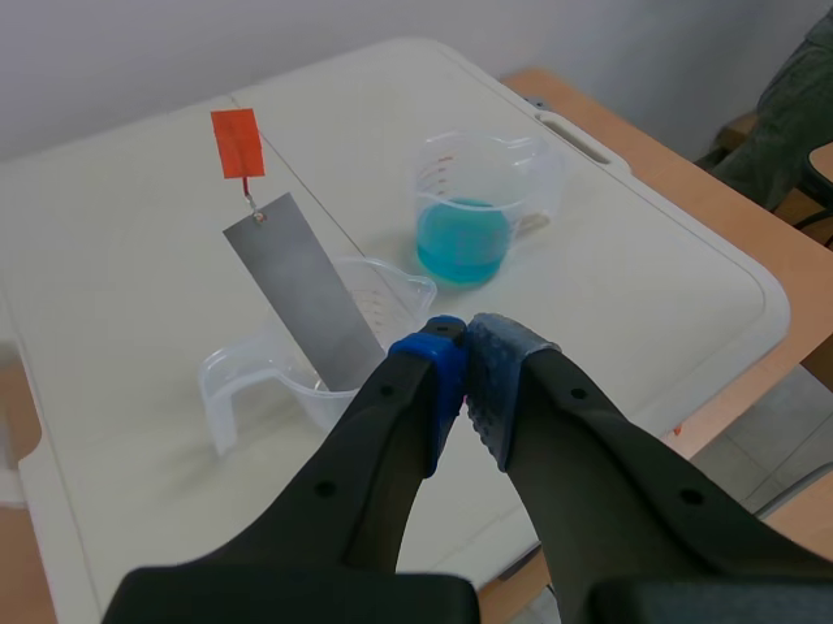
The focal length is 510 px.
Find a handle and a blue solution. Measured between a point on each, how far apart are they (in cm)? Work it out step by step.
Handle: at (560, 124), depth ≈ 55.8 cm
Blue solution: at (461, 243), depth ≈ 37.2 cm
Difference in the image plane ≈ 20.2 cm
Depth difference = 55.8 - 37.2 = 18.6 cm
Distance = sqrt(difference in the image plane^2 + depth difference^2) = sqrt(20.2^2 + 18.6^2) = 27.5 cm
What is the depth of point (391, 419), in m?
0.071
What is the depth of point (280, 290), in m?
0.286
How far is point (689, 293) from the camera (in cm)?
40.3
